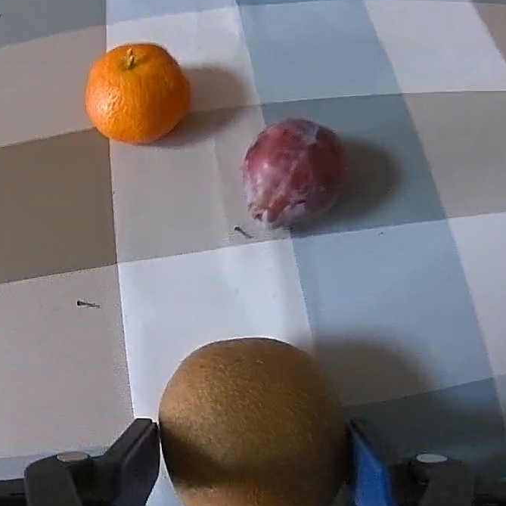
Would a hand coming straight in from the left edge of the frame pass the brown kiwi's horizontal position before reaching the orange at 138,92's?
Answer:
no
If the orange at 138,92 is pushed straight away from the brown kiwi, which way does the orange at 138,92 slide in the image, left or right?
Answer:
left
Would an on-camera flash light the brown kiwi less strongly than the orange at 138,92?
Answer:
no
